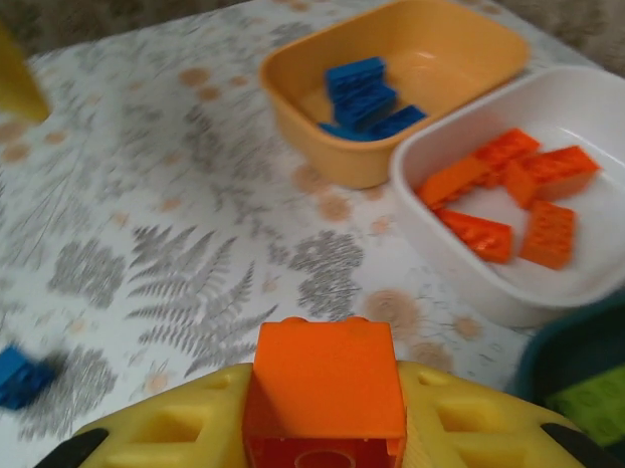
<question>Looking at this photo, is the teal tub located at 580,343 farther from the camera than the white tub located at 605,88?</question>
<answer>No.</answer>
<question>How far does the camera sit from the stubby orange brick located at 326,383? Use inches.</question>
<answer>3.2</answer>
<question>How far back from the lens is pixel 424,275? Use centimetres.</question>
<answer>30.2</answer>
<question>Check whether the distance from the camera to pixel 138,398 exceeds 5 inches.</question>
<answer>Yes.</answer>
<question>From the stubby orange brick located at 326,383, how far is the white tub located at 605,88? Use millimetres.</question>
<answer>398</answer>
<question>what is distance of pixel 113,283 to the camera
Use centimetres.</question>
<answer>30.7</answer>
